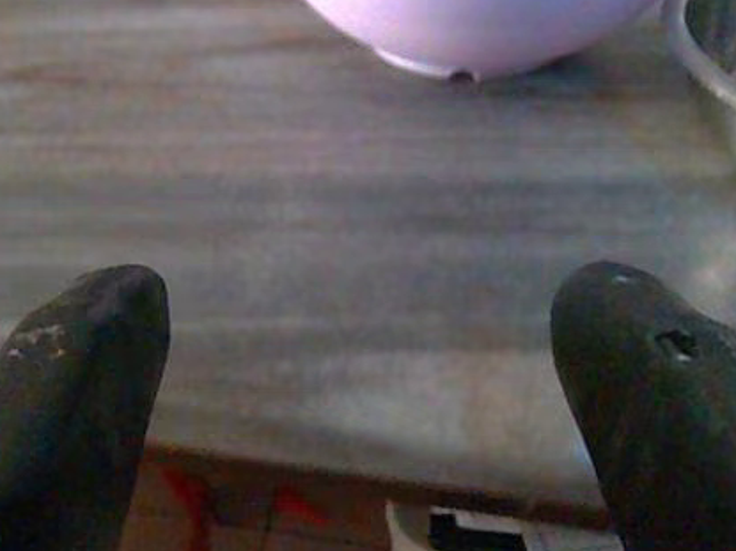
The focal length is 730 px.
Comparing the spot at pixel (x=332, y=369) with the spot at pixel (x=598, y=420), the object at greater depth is the spot at pixel (x=332, y=369).
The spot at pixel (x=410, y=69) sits 22cm from the camera.
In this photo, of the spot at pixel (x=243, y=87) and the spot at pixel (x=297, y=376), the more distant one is the spot at pixel (x=243, y=87).
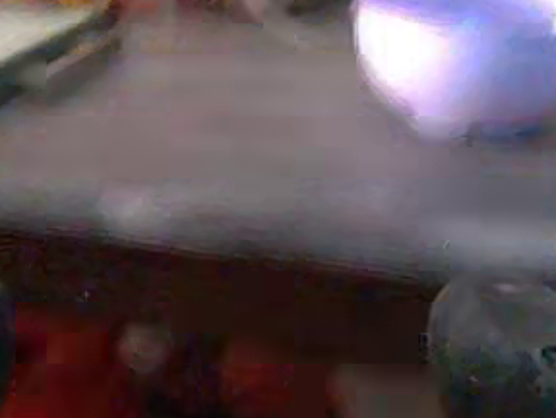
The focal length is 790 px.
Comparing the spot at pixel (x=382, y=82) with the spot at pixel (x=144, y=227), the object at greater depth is the spot at pixel (x=382, y=82).
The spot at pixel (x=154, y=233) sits 31cm from the camera.
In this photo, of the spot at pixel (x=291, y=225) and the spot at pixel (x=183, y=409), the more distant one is the spot at pixel (x=183, y=409).
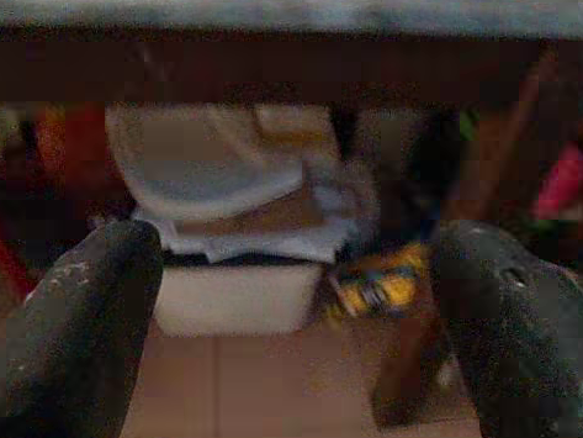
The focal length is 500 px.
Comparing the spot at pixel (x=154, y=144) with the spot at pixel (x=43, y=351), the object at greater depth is the spot at pixel (x=154, y=144).
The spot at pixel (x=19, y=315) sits 6cm from the camera.
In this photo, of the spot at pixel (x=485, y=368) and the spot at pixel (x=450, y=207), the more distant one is the spot at pixel (x=450, y=207).
